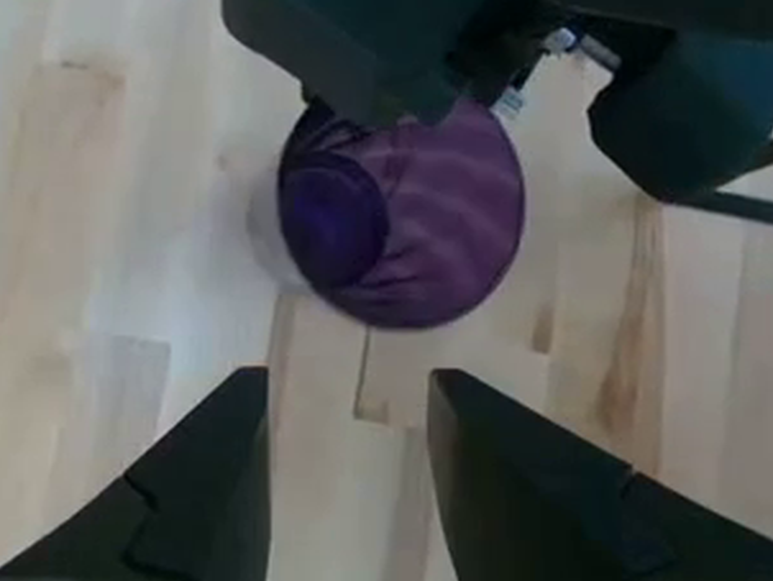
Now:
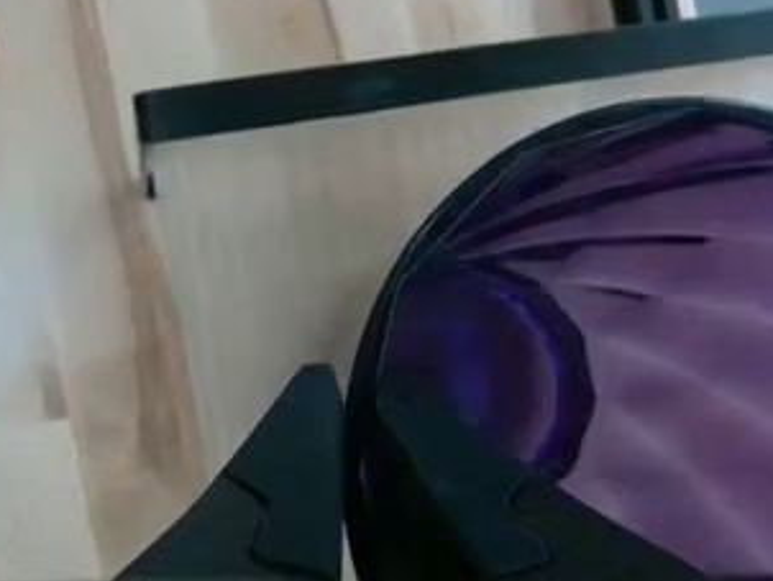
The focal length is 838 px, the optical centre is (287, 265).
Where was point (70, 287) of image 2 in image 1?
[586, 250]
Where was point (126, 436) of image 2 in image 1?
[591, 389]
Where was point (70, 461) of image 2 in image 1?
[539, 392]
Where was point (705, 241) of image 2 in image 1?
out of view
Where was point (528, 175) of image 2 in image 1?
moved
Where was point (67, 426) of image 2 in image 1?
[547, 361]
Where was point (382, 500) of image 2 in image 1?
on the gripper
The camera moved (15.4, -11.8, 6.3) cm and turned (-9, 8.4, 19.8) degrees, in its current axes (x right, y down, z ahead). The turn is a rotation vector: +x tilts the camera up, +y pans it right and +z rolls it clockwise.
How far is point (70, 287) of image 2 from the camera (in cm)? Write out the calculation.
Match in image 1: (586, 250)
Lens distortion: small
Without the rotation = (586, 250) rotated by (9, -8.4, -19.8) degrees = (416, 43)
Shift in x = 416 − 70 = 346 px
Pixels from centre = 416 − 287 = 129 px
Depth = (focal length × move right − pixels from centre × move ahead) ÷ shift = (838 × 15.4 − 129 × 6.3) ÷ 346 = (12905.2 − 812.7) ÷ 346 = 12092.5 ÷ 346 = 34.9 cm
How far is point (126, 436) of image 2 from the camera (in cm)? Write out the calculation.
Match in image 1: (591, 389)
Lens distortion: small
Without the rotation = (591, 389) rotated by (9, -8.4, -19.8) degrees = (460, 172)
Shift in x = 460 − 126 = 334 px
Pixels from centre = 460 − 287 = 173 px
Depth = (focal length × move right − pixels from centre × move ahead) ÷ shift = (838 × 15.4 − 173 × 6.3) ÷ 334 = (12905.2 − 1089.9) ÷ 334 = 11815.3 ÷ 334 = 35.4 cm
